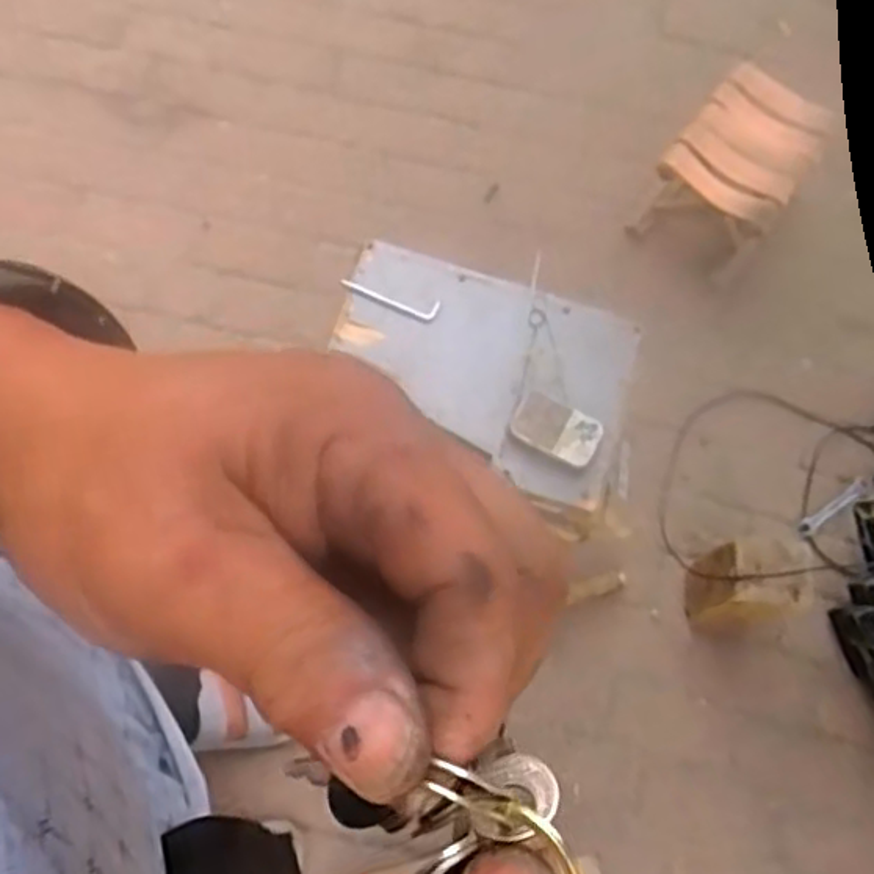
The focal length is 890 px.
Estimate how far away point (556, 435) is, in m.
0.927
